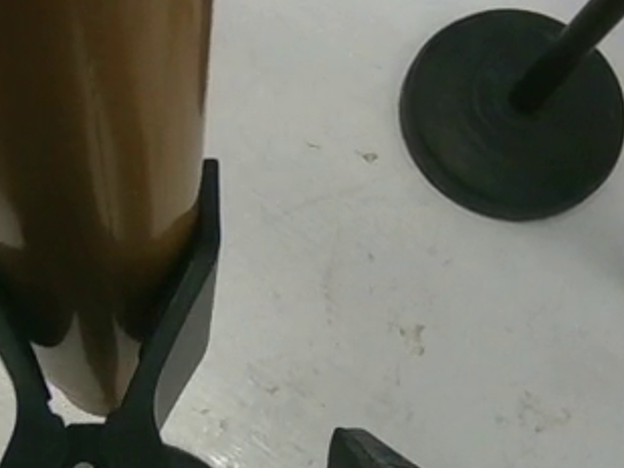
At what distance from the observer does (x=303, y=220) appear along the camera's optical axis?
1.478ft

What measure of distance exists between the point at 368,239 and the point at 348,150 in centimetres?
4.9

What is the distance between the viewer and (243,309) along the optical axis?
1.406 ft

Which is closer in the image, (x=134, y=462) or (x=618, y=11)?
(x=134, y=462)

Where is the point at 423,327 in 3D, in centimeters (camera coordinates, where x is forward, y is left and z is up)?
(44.2, -5.3, -4.7)

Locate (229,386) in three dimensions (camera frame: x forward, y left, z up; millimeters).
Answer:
(415, 40, -73)

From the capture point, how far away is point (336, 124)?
1.548 ft

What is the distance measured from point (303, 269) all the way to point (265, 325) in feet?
0.115

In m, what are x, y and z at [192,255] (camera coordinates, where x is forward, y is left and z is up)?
(0.132, 0.018, -0.003)

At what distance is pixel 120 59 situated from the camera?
87mm

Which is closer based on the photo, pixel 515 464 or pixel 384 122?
pixel 515 464

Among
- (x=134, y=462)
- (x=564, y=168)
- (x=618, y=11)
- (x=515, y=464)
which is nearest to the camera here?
(x=134, y=462)

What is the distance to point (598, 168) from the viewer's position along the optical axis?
472 millimetres

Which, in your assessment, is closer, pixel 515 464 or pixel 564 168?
pixel 515 464

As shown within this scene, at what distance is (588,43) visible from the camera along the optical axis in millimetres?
413

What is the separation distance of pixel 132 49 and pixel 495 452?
14.80 inches

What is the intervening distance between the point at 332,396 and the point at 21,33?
0.358 m

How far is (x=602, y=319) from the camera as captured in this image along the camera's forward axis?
46.0 centimetres

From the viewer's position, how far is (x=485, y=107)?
468 millimetres

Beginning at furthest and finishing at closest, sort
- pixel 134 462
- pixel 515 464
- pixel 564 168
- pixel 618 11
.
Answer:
pixel 564 168
pixel 515 464
pixel 618 11
pixel 134 462

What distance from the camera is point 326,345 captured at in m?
0.430

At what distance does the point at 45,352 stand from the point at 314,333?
30.2cm

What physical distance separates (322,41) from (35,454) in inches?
15.85
